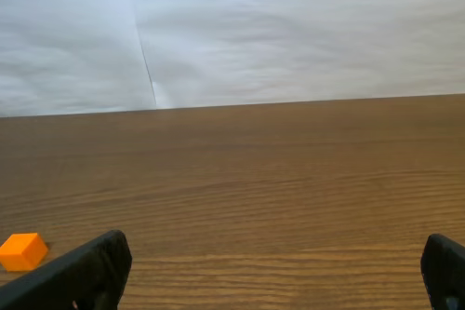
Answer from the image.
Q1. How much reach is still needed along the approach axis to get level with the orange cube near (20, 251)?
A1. Around 140 millimetres

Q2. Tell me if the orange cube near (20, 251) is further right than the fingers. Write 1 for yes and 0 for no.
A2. 0

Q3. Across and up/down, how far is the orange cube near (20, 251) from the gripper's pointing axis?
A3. 253 millimetres left, then 151 millimetres down

